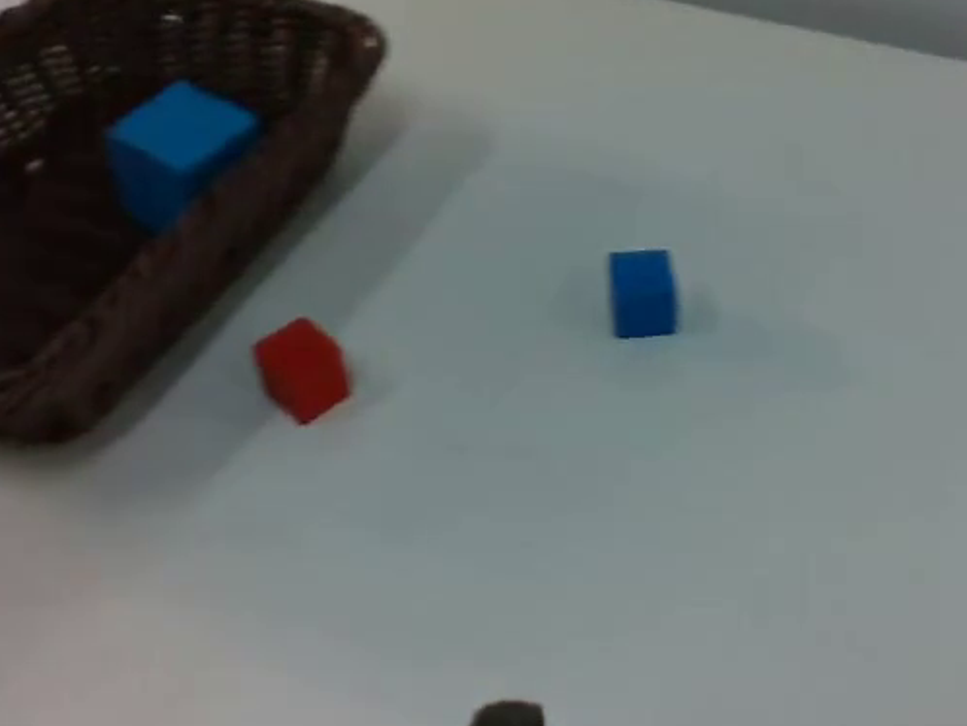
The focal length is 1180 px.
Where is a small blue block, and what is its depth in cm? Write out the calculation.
Position in the image: (641, 294)
Endpoints: (640, 251), (646, 337)
Span in the image = sqrt((646 - 640)^2 + (337 - 251)^2) = 86 px
True span: about 3.9 cm
Distance from the camera = focal length * true span / span in the image = 1180 * 3.9 / 86 = 53.5 cm
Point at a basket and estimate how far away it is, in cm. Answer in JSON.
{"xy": [344, 57], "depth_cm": 60.5}
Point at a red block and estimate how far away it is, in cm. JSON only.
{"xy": [300, 371], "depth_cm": 50.0}
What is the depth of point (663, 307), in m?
0.540
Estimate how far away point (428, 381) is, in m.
0.535
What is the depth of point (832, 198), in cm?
61.7
